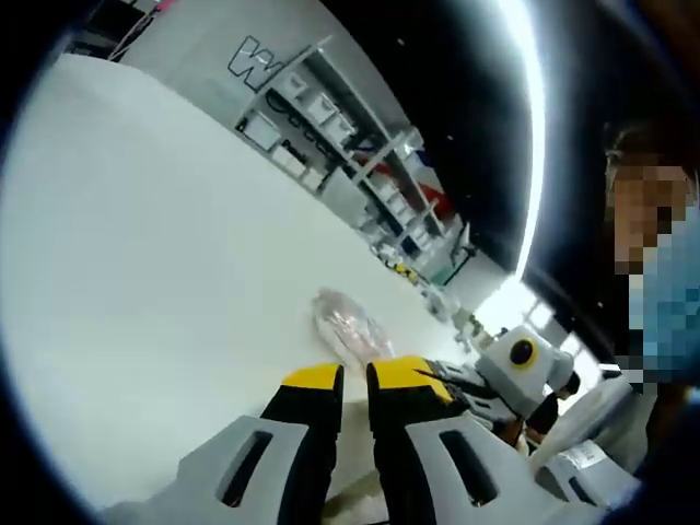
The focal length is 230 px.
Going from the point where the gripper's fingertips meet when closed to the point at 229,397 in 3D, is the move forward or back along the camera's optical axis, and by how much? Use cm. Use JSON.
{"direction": "back", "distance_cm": 4.8}

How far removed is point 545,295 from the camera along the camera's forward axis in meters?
3.525

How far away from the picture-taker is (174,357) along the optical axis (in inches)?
2.71

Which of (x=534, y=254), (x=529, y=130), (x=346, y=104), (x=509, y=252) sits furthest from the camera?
(x=509, y=252)

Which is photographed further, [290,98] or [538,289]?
[538,289]

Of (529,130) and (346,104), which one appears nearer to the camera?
(529,130)

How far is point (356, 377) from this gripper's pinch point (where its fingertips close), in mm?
56

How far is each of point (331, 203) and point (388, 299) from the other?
1124 mm

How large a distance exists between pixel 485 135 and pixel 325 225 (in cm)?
279.4

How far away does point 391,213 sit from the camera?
10.845 ft

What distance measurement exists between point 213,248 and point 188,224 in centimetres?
3.0

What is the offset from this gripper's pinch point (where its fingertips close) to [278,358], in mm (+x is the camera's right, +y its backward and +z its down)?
(-42, 0, 6)

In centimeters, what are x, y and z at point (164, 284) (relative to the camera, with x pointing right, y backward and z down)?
(-9.9, -9.1, 1.2)

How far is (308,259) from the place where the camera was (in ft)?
1.080

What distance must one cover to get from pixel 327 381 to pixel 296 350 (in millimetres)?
60

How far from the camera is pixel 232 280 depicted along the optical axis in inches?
5.82

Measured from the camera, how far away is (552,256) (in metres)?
2.782

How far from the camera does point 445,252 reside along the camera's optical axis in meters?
4.659

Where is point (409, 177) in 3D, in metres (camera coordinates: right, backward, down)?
(0.787, -3.062, -1.203)

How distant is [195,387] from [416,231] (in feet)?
11.960

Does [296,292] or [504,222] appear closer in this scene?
[296,292]

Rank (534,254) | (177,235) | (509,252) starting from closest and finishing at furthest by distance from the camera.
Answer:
1. (177,235)
2. (534,254)
3. (509,252)

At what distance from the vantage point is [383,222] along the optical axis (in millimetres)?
3758

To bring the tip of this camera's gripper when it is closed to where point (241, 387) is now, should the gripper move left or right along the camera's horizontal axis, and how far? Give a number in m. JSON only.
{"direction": "left", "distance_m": 0.049}

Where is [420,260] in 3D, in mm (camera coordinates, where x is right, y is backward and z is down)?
(1177, -3983, -35)

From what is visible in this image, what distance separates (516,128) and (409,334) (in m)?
2.706

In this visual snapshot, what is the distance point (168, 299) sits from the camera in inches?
3.45
